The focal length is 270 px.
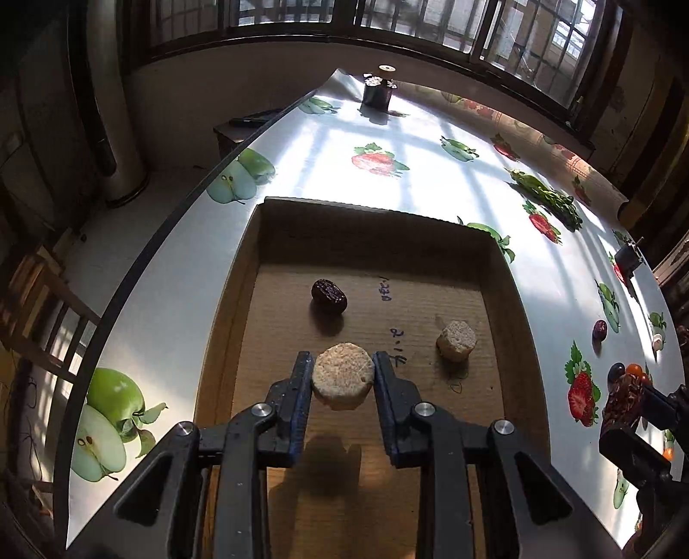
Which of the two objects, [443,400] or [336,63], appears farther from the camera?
[336,63]

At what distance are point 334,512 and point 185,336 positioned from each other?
0.148m

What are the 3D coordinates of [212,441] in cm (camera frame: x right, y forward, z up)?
(-4.1, 6.6, -4.8)

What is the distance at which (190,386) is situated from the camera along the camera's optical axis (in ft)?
0.466

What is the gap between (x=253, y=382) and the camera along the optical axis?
0.492 ft

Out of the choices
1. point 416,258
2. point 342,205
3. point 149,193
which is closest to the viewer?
point 342,205

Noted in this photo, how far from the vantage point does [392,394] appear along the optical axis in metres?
0.087

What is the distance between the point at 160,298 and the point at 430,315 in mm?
200

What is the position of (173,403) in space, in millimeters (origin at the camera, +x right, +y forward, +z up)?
(-109, 133, -73)

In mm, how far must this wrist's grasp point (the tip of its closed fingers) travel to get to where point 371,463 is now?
70

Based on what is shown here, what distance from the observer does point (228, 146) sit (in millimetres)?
878

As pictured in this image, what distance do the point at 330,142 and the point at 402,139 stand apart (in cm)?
12.1

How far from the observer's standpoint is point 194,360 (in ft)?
0.497

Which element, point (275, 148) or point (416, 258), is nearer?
point (416, 258)

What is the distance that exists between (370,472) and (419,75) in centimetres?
126.3

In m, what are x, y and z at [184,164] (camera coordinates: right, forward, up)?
(-1.029, 1.356, 0.818)

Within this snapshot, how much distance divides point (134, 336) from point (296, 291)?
0.405 ft

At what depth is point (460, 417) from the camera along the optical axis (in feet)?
0.498

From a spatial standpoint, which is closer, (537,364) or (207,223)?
(537,364)

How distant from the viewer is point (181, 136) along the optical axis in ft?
3.858

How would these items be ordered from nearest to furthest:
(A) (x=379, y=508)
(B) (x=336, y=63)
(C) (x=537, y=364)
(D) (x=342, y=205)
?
(A) (x=379, y=508)
(C) (x=537, y=364)
(D) (x=342, y=205)
(B) (x=336, y=63)

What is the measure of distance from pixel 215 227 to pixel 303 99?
33.7 centimetres

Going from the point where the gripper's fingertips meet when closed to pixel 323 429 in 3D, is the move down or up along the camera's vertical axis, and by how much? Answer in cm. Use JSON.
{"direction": "down", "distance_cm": 4.8}

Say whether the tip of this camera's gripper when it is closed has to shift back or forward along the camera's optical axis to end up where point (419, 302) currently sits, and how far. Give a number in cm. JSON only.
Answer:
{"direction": "forward", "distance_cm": 6.6}

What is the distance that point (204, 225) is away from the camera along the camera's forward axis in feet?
0.636

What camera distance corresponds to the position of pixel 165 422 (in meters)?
0.125

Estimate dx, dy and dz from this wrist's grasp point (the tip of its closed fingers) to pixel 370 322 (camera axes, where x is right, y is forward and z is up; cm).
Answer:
(1.9, 5.2, 1.2)
